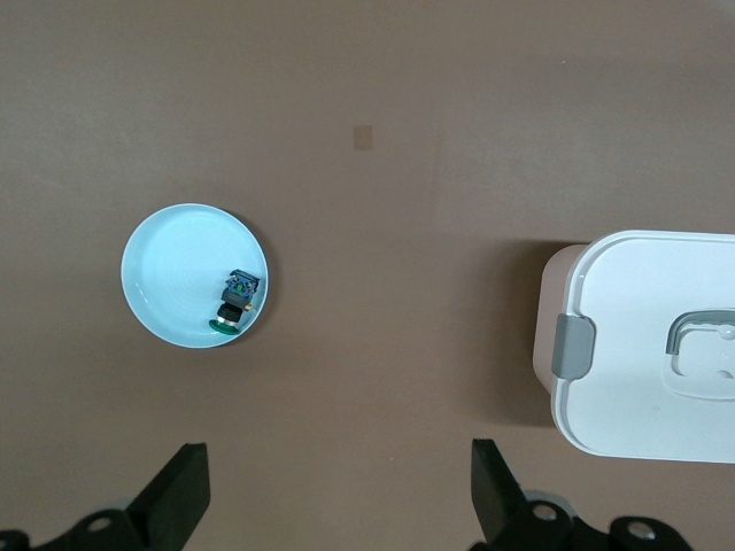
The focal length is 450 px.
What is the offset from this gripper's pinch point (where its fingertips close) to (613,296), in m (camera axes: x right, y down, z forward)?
(0.251, -0.046, 0.274)

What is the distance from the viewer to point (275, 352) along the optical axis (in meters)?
0.594

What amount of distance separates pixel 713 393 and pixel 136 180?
705mm

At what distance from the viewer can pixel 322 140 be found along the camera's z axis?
1.827 ft

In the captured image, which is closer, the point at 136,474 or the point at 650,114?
the point at 650,114

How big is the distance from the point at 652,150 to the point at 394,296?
0.380 m

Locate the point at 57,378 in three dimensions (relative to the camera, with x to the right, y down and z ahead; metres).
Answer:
(-0.423, 0.132, 0.595)

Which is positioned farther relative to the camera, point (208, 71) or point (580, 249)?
point (208, 71)

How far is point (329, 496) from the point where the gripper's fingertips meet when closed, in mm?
523

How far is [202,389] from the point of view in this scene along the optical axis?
600 mm

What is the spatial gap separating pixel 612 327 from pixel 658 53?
365mm

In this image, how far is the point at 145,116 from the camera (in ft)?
1.805

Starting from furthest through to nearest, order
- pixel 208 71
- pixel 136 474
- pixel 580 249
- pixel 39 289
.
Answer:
pixel 136 474, pixel 39 289, pixel 208 71, pixel 580 249

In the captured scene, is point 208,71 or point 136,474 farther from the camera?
point 136,474

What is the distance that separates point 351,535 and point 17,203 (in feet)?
2.074

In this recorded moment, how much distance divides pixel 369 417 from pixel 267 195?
32.5cm

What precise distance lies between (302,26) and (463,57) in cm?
20.0

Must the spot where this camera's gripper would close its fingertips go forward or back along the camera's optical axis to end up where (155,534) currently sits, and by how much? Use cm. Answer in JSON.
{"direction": "back", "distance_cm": 5.1}

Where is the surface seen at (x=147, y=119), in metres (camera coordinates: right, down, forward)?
(-0.279, -0.200, 0.551)

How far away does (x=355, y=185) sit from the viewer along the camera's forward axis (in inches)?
22.25

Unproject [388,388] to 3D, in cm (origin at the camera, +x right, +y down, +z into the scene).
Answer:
(2.4, 14.7, 60.3)

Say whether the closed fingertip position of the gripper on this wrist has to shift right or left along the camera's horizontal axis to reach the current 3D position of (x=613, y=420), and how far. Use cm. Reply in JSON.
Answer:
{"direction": "right", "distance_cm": 25.9}

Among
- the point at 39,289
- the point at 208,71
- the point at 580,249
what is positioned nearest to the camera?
the point at 580,249

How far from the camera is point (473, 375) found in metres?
0.602

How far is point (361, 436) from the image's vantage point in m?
0.613

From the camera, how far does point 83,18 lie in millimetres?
534

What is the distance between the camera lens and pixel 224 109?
0.550 metres
